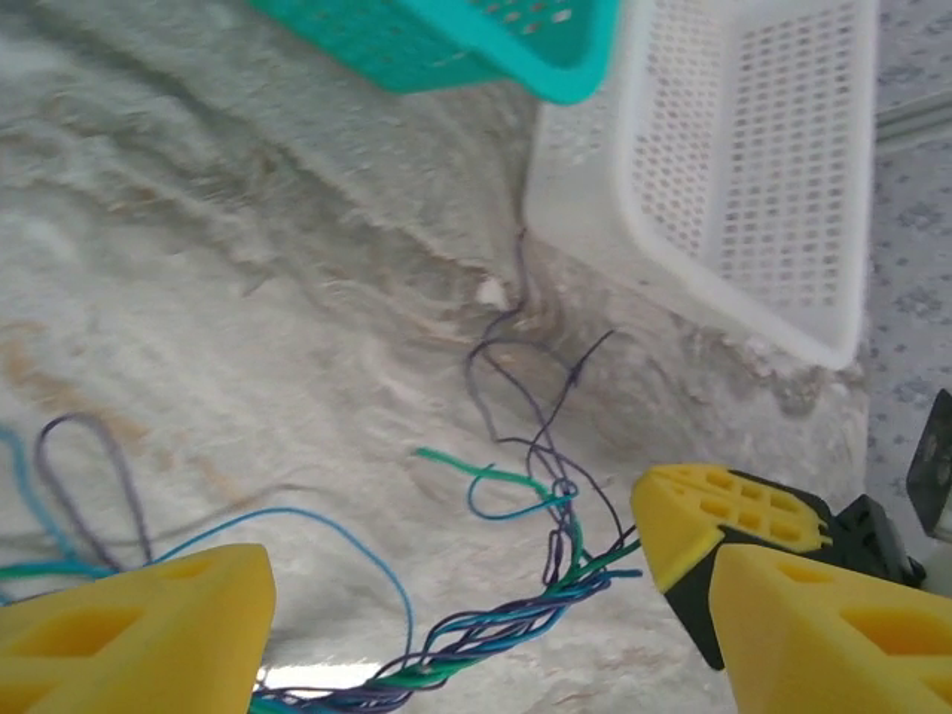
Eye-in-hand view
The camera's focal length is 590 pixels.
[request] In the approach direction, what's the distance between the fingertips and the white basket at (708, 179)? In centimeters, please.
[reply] ~41.3 centimeters.
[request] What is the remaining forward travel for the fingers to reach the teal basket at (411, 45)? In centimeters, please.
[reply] ~18.9 centimeters.
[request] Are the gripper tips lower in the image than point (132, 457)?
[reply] Yes.
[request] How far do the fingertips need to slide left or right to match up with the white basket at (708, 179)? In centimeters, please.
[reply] 17.4 centimeters to the right.
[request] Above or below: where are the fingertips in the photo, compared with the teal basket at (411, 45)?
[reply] Below.
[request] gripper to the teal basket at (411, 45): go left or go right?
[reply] Left.
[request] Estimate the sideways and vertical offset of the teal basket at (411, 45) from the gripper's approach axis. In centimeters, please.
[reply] 3.2 centimeters to the left; 8.4 centimeters up.
